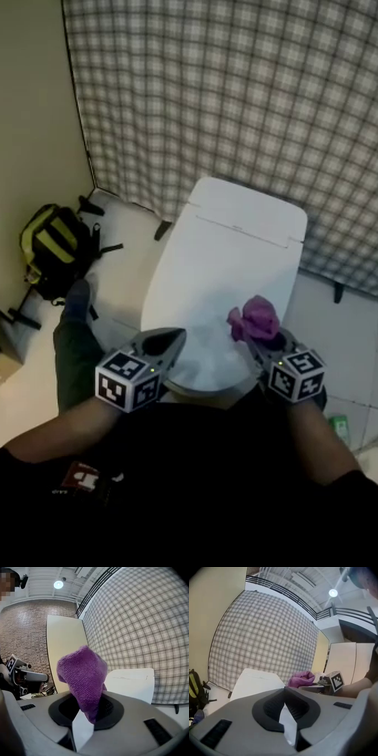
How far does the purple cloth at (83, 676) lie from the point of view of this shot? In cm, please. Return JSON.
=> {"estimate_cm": 6.8}
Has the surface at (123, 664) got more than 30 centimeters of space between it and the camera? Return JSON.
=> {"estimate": true}
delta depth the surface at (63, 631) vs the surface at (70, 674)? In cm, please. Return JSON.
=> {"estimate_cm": 86.5}
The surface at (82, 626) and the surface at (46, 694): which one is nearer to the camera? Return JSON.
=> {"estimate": "surface at (46, 694)"}
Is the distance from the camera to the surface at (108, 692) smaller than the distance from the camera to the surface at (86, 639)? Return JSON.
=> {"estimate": true}
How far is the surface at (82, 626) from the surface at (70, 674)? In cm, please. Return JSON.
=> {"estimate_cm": 150.5}
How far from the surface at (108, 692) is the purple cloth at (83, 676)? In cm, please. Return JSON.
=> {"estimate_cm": 4.8}
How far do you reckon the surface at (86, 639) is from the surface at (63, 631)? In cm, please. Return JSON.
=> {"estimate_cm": 56.4}
